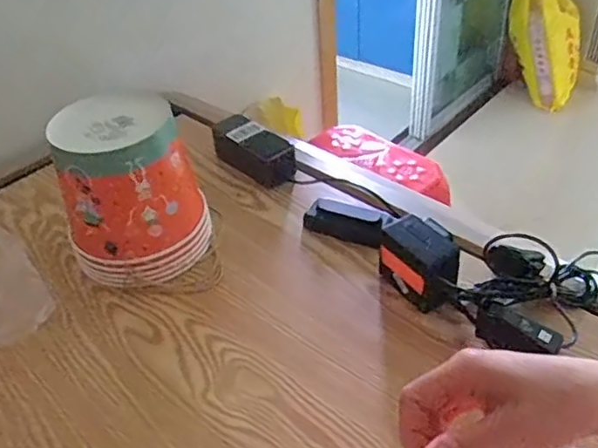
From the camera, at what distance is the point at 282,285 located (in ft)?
2.200

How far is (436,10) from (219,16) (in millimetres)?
1072

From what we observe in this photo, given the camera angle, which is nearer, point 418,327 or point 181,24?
point 418,327

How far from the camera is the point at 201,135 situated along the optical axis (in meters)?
0.891

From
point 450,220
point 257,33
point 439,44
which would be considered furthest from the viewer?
point 439,44

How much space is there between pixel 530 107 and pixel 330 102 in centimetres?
116.4

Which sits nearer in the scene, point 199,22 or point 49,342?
point 49,342

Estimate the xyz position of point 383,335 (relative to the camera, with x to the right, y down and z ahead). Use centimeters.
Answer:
(8.5, 11.3, 60.2)

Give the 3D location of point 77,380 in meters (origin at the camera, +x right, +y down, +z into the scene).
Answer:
(-0.215, 0.152, 0.578)

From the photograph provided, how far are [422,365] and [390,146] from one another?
0.629 m

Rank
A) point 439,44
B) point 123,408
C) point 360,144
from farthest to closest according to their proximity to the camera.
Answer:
1. point 439,44
2. point 360,144
3. point 123,408

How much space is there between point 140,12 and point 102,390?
87.6cm

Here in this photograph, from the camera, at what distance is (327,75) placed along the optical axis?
1.478m

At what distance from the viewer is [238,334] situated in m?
0.616

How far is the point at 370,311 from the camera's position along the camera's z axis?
62.8 cm

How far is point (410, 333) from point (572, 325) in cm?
15.8

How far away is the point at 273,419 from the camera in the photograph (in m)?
0.536

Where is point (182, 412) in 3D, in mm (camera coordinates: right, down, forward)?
(-107, 174, 547)

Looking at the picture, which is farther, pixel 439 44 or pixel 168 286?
pixel 439 44

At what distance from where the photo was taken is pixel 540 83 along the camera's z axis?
2.202 m

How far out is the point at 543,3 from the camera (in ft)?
6.833

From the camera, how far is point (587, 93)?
2253 millimetres

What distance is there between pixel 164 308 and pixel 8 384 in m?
0.165
